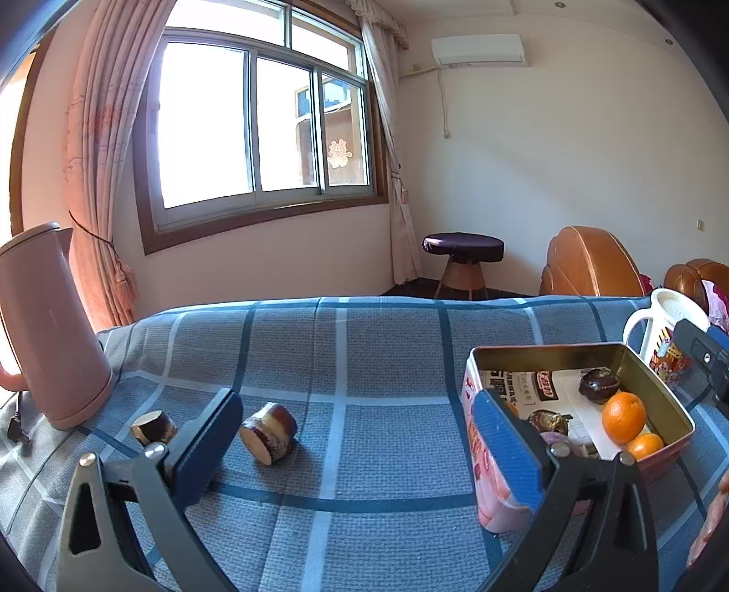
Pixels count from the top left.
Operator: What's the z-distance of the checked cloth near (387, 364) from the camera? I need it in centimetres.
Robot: 26.6 centimetres
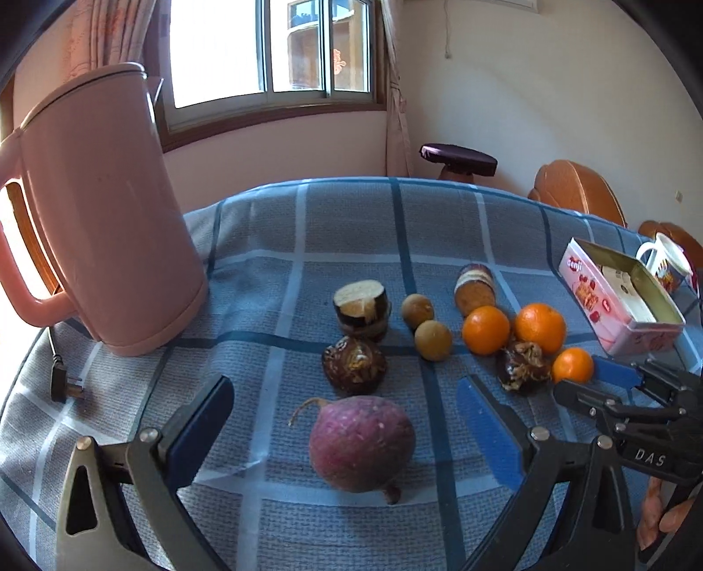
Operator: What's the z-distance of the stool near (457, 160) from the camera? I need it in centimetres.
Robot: 158.6 centimetres
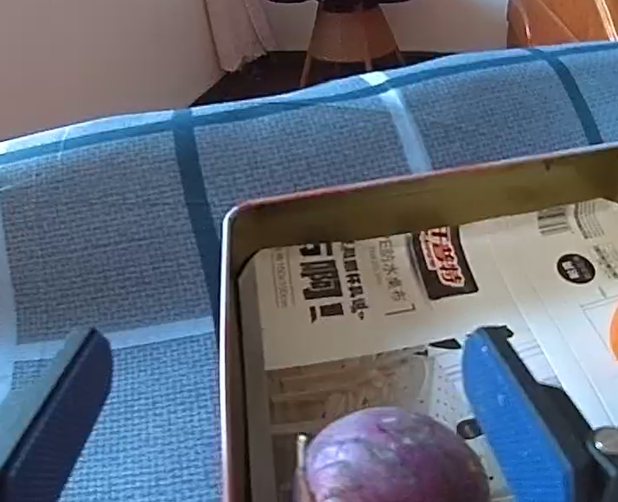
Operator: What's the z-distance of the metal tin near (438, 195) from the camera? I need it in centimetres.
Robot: 22.2 centimetres
